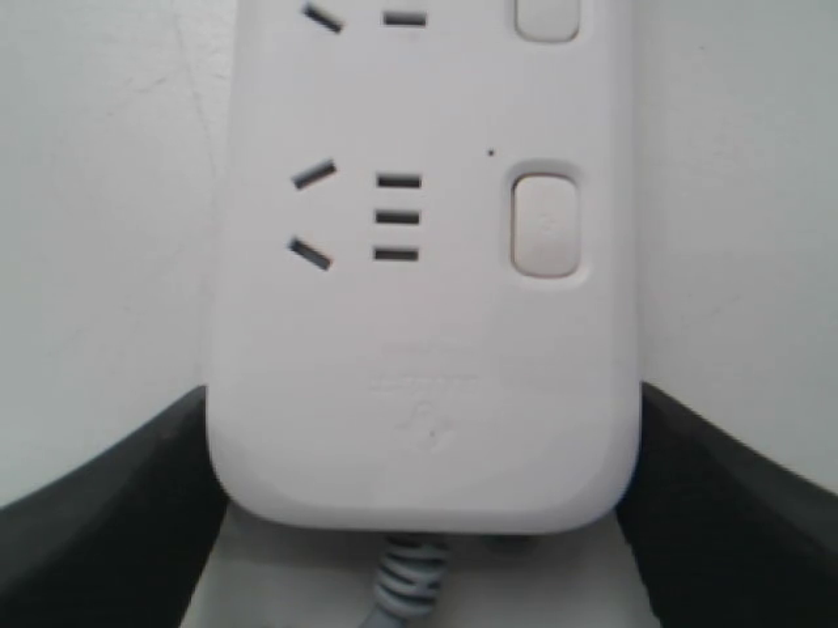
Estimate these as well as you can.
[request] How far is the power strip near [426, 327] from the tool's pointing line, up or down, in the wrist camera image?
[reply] up 2.9 cm
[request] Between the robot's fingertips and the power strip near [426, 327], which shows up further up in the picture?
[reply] the power strip near [426, 327]
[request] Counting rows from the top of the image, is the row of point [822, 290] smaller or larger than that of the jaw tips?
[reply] smaller
